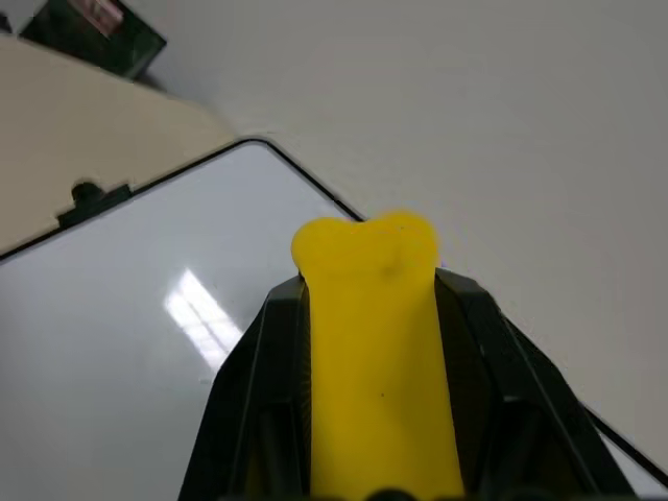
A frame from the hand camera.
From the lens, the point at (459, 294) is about 3.2 inches away.
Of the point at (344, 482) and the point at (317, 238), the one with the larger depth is the point at (317, 238).
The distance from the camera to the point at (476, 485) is 2.7 inches.
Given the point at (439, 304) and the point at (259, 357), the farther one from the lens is the point at (439, 304).
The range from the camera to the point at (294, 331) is 2.9 inches.
